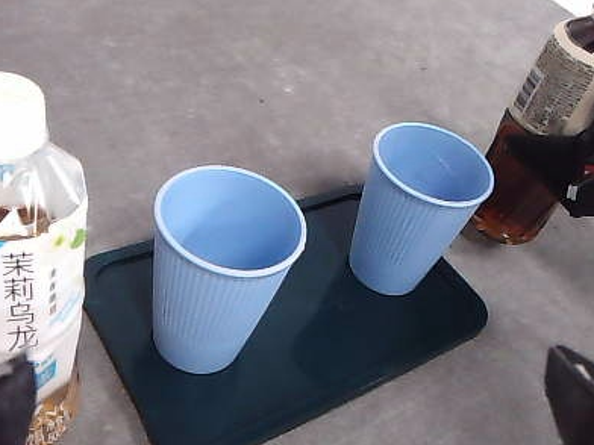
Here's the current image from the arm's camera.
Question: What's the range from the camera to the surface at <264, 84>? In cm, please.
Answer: 68.3 cm

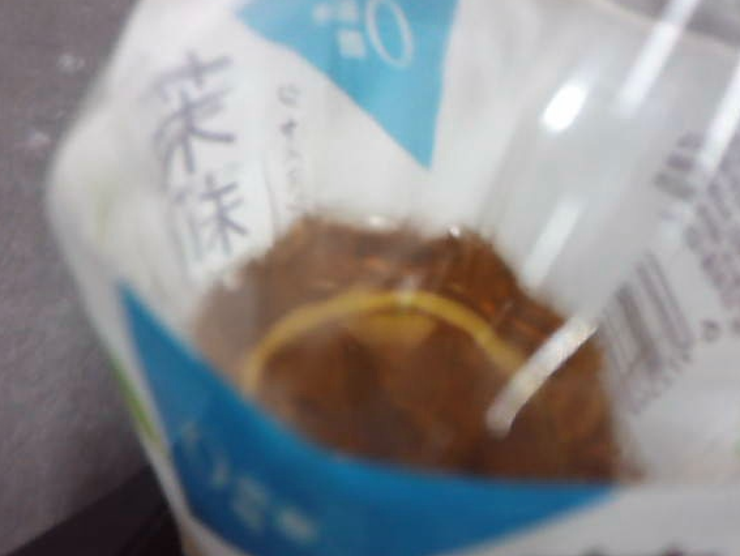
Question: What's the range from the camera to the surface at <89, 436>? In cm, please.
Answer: 20.4 cm

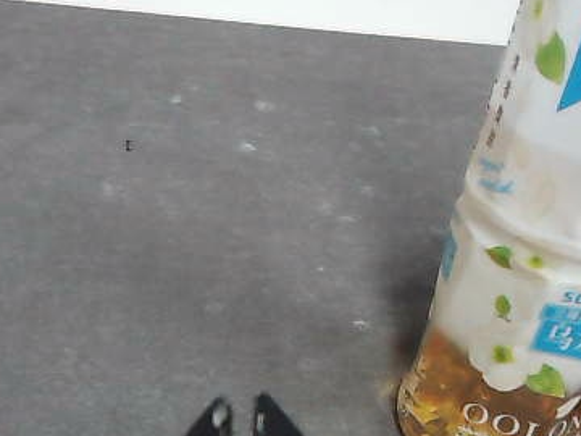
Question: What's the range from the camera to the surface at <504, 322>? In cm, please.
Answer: 23.3 cm

